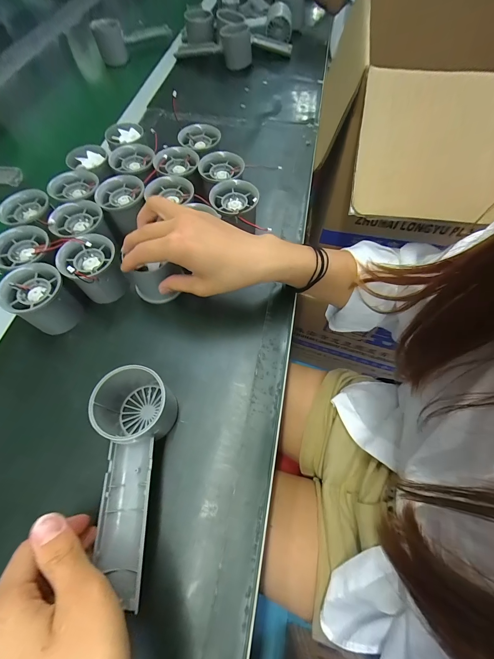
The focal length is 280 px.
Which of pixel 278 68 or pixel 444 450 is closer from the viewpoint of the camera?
pixel 444 450

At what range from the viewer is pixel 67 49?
109.0 cm

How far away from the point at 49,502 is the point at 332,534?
1.021 feet

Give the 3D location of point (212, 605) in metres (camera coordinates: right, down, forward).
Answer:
(-0.024, 0.196, 0.198)

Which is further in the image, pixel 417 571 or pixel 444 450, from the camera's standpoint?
pixel 444 450

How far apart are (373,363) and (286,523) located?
2.073 feet

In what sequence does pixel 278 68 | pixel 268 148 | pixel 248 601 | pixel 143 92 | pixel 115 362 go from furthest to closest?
pixel 278 68
pixel 143 92
pixel 268 148
pixel 115 362
pixel 248 601

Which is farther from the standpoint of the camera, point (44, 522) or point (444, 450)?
point (444, 450)

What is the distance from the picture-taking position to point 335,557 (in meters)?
0.33

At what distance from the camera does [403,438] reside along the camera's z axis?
1.063 feet

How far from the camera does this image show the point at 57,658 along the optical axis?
12.6 cm

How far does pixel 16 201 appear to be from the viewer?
31.8cm

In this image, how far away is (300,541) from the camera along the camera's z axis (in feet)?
1.20

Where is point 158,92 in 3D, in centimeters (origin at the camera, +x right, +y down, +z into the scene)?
(-17.2, -46.2, 54.5)

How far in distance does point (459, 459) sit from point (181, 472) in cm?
22.0

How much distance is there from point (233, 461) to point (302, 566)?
0.23m

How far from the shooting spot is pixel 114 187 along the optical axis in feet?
1.07

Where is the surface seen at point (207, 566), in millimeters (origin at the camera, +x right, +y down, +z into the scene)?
(-30, 178, 209)

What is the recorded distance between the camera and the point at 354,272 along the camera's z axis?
29.4 centimetres

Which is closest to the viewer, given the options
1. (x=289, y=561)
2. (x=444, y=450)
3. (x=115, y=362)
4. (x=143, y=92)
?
(x=444, y=450)

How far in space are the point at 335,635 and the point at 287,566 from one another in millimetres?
79

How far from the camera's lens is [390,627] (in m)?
0.27

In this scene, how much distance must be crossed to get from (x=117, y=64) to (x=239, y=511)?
825 millimetres
